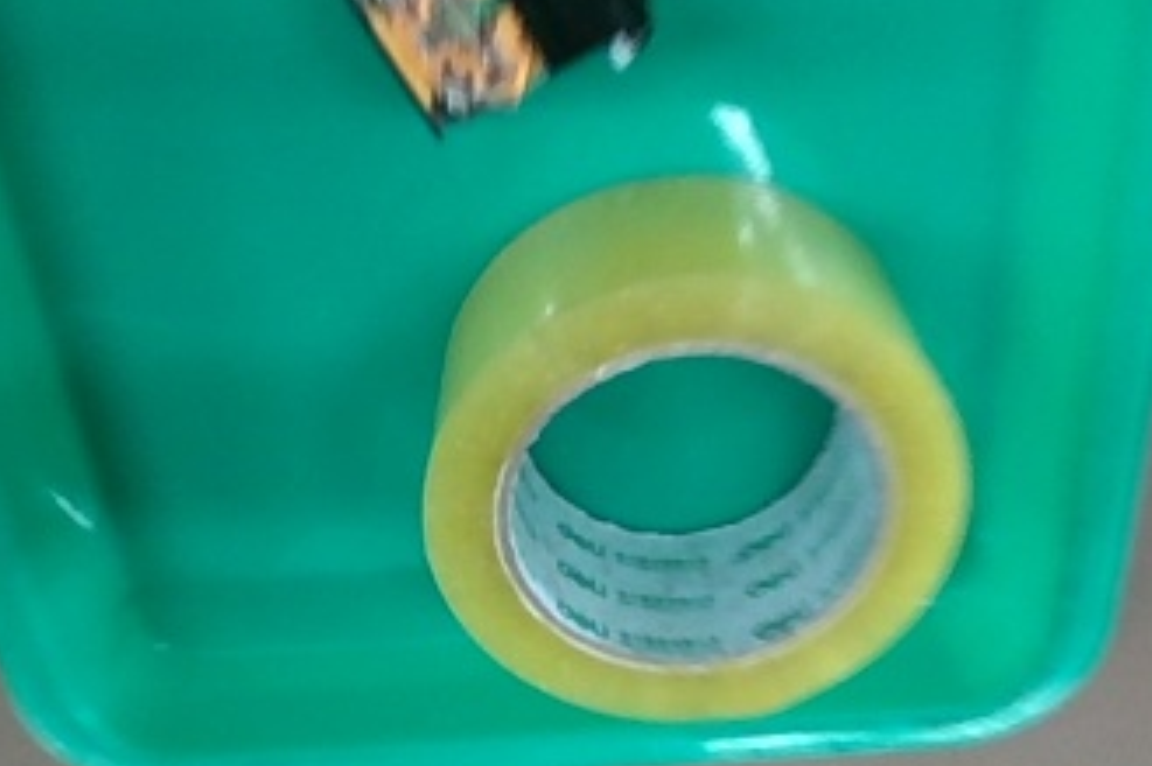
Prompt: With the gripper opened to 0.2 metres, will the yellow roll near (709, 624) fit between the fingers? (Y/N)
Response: Y

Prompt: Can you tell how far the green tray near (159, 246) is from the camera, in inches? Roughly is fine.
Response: 11 inches

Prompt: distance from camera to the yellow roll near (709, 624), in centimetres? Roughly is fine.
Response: 31 centimetres

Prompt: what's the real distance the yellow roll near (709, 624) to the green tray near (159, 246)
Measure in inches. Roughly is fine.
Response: 6 inches

